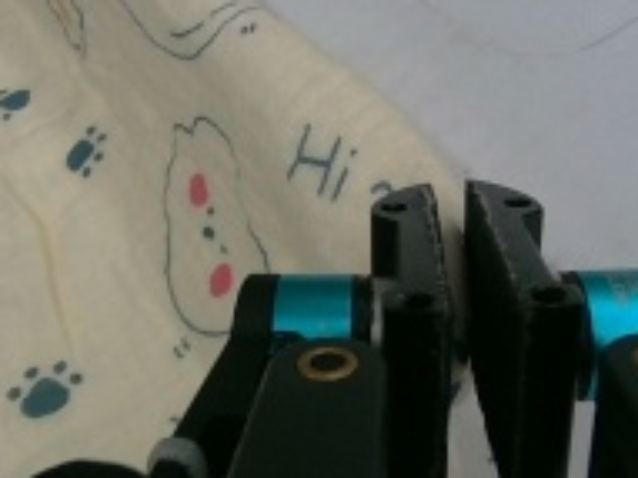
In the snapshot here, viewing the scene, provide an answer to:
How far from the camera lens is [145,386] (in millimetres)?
178

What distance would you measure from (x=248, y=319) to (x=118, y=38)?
0.508 ft

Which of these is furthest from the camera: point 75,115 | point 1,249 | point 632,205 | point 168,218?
point 75,115

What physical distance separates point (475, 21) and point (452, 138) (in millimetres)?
43

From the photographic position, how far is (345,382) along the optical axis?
0.216 feet

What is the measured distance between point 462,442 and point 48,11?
0.681ft

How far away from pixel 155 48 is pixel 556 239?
0.113 meters

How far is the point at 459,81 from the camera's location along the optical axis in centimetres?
19.8

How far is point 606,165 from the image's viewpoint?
6.67 inches

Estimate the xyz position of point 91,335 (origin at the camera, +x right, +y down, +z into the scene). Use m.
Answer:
(-0.057, 0.025, 0.190)

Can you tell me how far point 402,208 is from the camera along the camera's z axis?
93 mm

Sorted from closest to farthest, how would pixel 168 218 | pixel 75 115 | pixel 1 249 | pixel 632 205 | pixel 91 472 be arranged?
1. pixel 91 472
2. pixel 632 205
3. pixel 168 218
4. pixel 1 249
5. pixel 75 115

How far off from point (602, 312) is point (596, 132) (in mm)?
111

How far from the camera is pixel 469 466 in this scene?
143 mm

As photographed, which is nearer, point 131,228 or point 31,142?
point 131,228

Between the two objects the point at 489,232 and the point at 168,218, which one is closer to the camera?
the point at 489,232

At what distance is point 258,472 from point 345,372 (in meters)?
0.014

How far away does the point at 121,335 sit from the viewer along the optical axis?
18.7 centimetres

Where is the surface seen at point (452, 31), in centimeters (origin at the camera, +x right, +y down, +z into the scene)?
(3.9, -6.1, 20.8)

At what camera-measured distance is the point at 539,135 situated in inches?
7.09

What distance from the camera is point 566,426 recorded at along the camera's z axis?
3.02 inches

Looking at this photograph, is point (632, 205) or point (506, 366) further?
point (632, 205)

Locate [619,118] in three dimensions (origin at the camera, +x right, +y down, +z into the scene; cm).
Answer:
(7.5, -3.0, 17.5)
